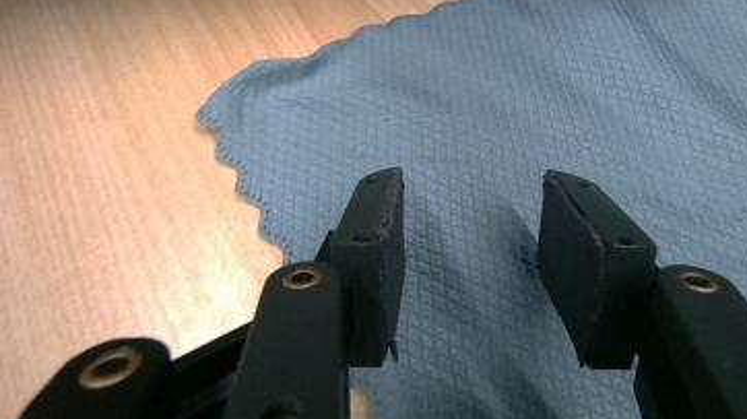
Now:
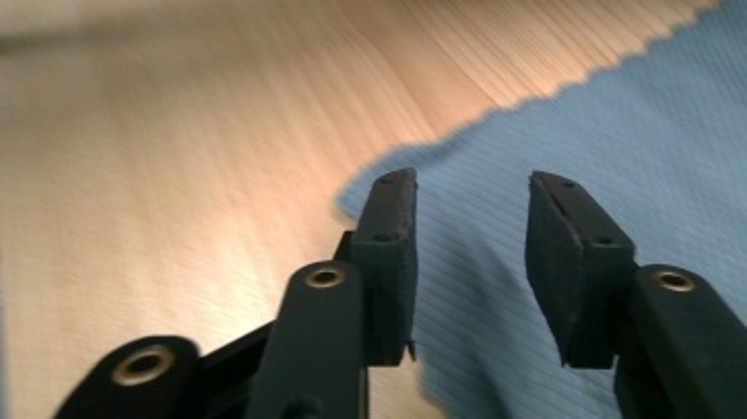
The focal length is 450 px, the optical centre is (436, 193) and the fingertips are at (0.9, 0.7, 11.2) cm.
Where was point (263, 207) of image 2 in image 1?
[137, 117]
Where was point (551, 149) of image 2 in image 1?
[424, 61]
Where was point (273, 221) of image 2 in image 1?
[148, 134]
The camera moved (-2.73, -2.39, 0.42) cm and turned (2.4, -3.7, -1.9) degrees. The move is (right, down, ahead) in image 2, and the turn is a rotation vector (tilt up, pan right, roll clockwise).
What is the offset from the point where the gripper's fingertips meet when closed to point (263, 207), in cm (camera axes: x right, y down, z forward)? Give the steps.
In image 1: (137, 117)
Lens distortion: small
Corrected for the turn = (137, 117) rotated by (-2.4, 3.7, 1.9) degrees = (181, 130)
Parallax in x = 181 - 263 = -82 px
Pixels from centre = 181 - 436 = -255 px
Depth = (focal length * move right - pixels from centre * move ahead) / parallax = (450 * (-2.73) - (-255) * 0.42) / (-82) = (-1228.5 - (-107.1)) / (-82) = -1121.4 / (-82) = 13.7 cm
Right of the camera = (x - centre x) * depth / focal length = (263 - 436) * 13.7 / 450 = -5.3 cm
Down from the camera = (y - centre y) * depth / focal length = (207 - 193) * 13.7 / 450 = 0.4 cm
Offset = (right, down, depth) - fingertips = (-5.3, 0.4, 13.7) - (0.9, 0.7, 11.2) = (-6.2, -0.3, 2.5) cm
Would the fingertips close on that exact spot? no
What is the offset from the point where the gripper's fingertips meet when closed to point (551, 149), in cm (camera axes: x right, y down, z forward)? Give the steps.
In image 1: (424, 61)
Lens distortion: small
Corrected for the turn = (424, 61) rotated by (-2.4, 3.7, 1.9) degrees = (457, 81)
Parallax in x = 457 - 551 = -94 px
Pixels from centre = 457 - 436 = 21 px
Depth = (focal length * move right - pixels from centre * move ahead) / parallax = (450 * (-2.73) - 21 * 0.42) / (-94) = (-1228.5 - 8.82) / (-94) = -1237.32 / (-94) = 13.2 cm
Right of the camera = (x - centre x) * depth / focal length = (551 - 436) * 13.2 / 450 = 3.4 cm
Down from the camera = (y - centre y) * depth / focal length = (149 - 193) * 13.2 / 450 = -1.3 cm
Offset = (right, down, depth) - fingertips = (3.4, -1.3, 13.2) - (0.9, 0.7, 11.2) = (2.5, -2.0, 2.0) cm
Would the fingertips close on that exact spot? no
